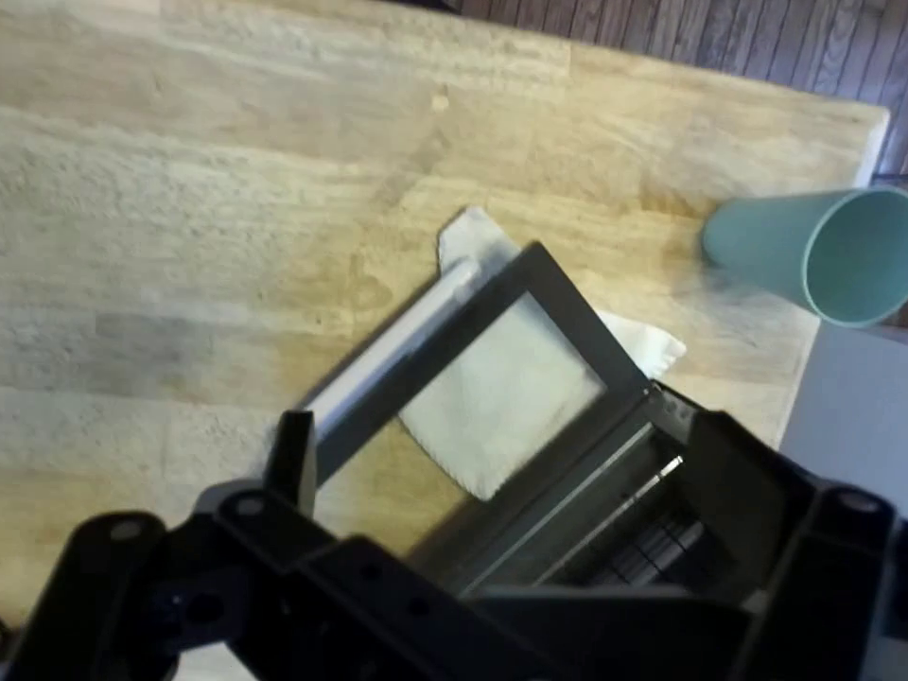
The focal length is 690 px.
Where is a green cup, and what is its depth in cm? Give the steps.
Pixel: (765, 242)
Edges: (812, 193), (823, 319)
Apparent span = √((823 − 812)² + (319 − 193)²) = 126 px
True span ≈ 8.5 cm
Distance from the camera = focal length × true span / apparent span = 690 × 8.5 / 126 = 46.5 cm
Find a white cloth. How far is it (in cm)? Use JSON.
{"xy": [500, 416], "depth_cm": 54.1}
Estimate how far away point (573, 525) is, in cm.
57.2
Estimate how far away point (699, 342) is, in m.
0.576
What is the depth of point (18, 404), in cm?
48.9
